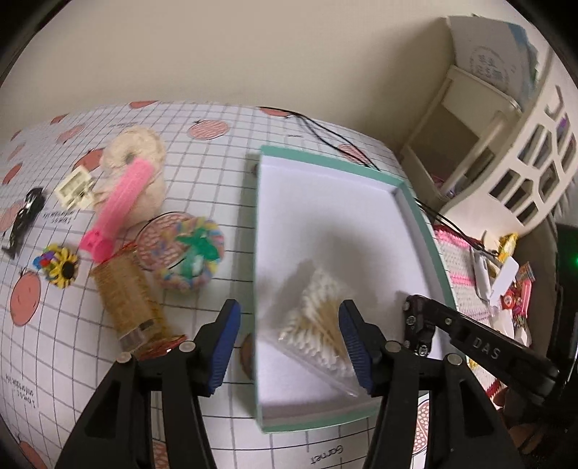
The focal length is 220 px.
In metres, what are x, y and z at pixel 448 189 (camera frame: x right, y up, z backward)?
(0.328, 0.121, -0.358)

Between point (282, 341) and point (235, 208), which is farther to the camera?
point (235, 208)

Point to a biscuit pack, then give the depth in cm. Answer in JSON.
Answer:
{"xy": [126, 303], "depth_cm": 12.9}

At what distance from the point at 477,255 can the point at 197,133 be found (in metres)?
0.568

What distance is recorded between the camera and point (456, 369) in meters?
0.052

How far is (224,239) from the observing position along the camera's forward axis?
21.0cm

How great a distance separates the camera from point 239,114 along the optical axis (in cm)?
35.4

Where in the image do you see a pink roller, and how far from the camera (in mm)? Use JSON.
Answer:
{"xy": [119, 205], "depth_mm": 156}

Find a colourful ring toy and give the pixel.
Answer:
[188,256]

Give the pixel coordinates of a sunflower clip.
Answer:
(60, 267)

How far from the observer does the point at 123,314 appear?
12.4cm

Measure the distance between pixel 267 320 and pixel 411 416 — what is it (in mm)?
146

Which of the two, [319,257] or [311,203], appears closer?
[319,257]

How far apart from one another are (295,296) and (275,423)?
0.112 meters

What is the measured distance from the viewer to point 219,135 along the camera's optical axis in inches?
11.88

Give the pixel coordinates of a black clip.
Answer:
(24, 216)

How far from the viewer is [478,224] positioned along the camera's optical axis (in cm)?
32.0

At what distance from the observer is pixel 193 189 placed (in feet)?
0.763

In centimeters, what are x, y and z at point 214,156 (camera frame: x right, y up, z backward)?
(-10.1, 12.6, -27.2)

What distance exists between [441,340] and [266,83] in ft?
1.799

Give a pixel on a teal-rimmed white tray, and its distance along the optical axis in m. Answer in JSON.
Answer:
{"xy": [421, 224], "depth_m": 0.277}

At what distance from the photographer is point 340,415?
0.454ft

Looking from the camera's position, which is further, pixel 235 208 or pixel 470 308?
pixel 470 308
